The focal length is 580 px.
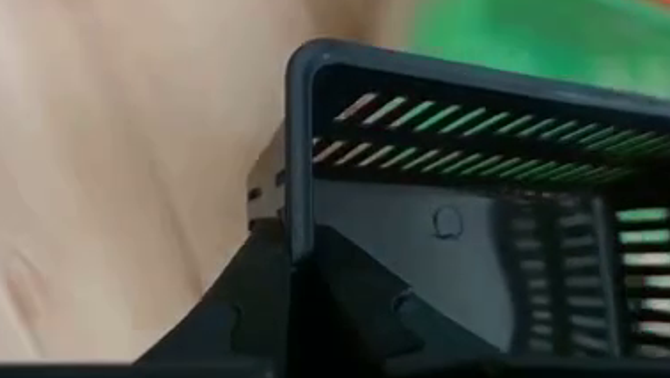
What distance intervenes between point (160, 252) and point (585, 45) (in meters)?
0.27

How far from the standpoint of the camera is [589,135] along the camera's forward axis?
0.15 metres

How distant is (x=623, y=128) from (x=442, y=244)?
5.4 cm

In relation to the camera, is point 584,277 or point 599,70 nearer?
point 584,277

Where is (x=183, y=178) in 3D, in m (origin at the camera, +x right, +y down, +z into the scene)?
(-0.082, -0.006, 0.304)

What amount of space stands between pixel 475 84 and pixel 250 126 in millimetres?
215

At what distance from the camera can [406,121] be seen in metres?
0.13

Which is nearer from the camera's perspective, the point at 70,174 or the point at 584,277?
the point at 584,277

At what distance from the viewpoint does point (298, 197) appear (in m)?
0.09

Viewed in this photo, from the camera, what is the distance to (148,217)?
0.977 ft

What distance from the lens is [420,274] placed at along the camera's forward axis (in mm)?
166

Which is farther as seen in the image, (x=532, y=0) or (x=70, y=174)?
(x=532, y=0)

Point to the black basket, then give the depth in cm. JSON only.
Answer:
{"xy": [511, 228], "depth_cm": 18.4}

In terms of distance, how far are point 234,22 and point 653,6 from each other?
209 millimetres

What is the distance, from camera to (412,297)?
7.9cm

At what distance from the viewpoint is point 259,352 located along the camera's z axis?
6.2 cm

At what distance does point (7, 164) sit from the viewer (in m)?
0.26

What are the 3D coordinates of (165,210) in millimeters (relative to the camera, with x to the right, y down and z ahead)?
(-91, 12, 302)
